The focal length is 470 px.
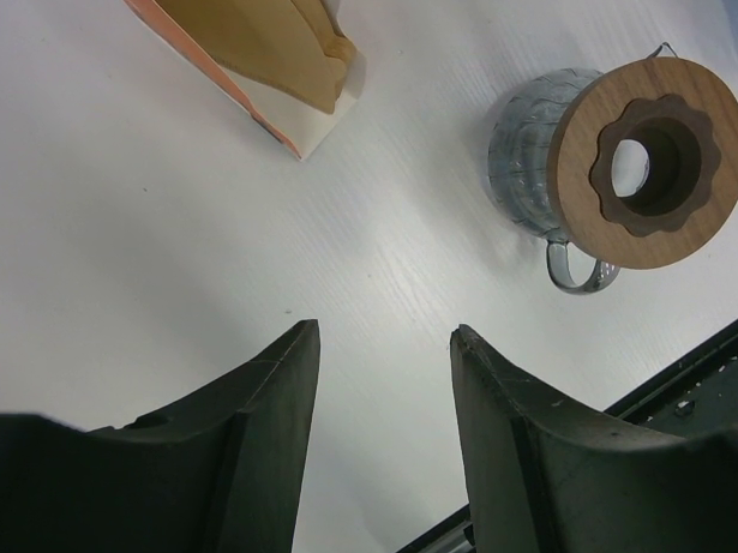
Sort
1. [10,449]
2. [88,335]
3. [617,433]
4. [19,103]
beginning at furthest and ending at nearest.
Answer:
[88,335]
[19,103]
[617,433]
[10,449]

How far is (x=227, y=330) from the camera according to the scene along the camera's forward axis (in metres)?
0.33

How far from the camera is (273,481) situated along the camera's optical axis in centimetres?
9.5

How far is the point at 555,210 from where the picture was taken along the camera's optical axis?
0.742 feet

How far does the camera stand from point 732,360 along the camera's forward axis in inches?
14.68

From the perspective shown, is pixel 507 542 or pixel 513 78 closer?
pixel 507 542

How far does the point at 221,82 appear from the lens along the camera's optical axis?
0.24 m

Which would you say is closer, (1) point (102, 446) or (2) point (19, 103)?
(1) point (102, 446)

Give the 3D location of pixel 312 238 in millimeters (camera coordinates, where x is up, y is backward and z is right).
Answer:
(26, -320, -38)

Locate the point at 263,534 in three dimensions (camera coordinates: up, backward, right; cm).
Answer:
(-4.8, -8.7, -2.0)

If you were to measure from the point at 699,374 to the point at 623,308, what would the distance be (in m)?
0.10

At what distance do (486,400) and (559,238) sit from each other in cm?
23.5

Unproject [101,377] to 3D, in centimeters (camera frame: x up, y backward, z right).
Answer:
(-7.0, -32.9, -18.7)

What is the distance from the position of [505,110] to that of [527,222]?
73 mm

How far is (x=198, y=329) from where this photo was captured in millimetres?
327

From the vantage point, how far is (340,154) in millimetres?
309

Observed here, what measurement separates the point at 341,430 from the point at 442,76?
261mm

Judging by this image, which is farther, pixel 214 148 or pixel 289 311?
pixel 289 311

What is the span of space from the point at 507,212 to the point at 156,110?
0.23 m

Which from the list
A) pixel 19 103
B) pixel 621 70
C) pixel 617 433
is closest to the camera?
pixel 617 433

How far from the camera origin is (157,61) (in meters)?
0.29

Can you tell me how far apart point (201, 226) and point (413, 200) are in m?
0.14

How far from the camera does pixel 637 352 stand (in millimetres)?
363
